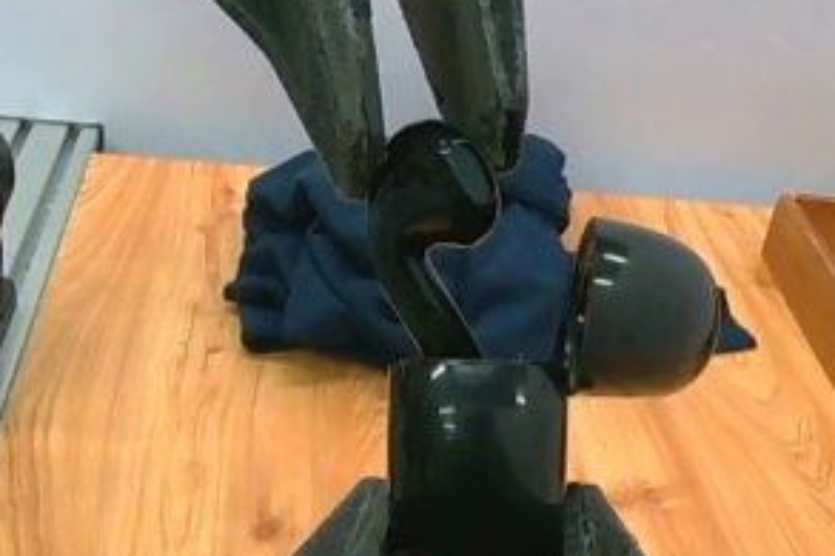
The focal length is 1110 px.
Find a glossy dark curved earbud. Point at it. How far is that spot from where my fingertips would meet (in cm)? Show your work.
Where the fingertips would meet: pixel (481, 509), depth: about 14.9 cm
Glossy dark curved earbud: pixel (434, 198), depth: about 12.3 cm
Ahead = object depth - fingertip depth = 12.3 - 14.9 = -2.6 cm
Right of the fingertips: about -0.4 cm
Down from the fingertips: about -3.8 cm
Total distance = sqrt(ahead^2 + right^2 + down^2) = sqrt((-2.6)^2 + (-0.4)^2 + (-3.8)^2) = 4.6 cm
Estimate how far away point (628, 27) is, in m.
0.751
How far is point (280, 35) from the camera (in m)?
0.139
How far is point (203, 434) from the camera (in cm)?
49.9
